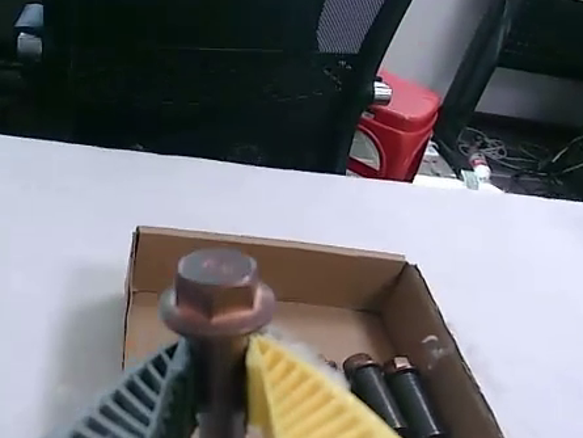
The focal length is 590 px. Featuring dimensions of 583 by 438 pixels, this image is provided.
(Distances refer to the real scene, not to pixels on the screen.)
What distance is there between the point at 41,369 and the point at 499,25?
1.622m

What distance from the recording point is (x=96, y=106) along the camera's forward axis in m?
0.735

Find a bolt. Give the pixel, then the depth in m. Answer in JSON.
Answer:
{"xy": [218, 302], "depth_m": 0.112}

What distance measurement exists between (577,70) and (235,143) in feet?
4.441

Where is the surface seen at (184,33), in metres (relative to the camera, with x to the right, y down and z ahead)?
(-0.128, -0.221, 0.704)

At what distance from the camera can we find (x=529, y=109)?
197.5 centimetres

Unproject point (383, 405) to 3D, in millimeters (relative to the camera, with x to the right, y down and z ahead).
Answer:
(43, 88, 282)

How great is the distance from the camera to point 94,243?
1.132ft

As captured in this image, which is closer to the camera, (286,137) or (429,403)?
(429,403)

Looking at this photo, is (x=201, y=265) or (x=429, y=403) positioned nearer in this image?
(x=201, y=265)

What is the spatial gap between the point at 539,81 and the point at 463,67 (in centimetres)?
34.6

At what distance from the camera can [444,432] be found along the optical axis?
10.94 inches

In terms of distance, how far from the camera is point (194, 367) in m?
0.120

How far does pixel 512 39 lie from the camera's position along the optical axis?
1.689 metres

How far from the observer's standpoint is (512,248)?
0.477 metres

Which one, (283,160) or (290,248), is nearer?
(290,248)

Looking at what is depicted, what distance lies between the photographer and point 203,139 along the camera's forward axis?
0.799 metres

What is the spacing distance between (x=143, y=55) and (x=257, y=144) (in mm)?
198
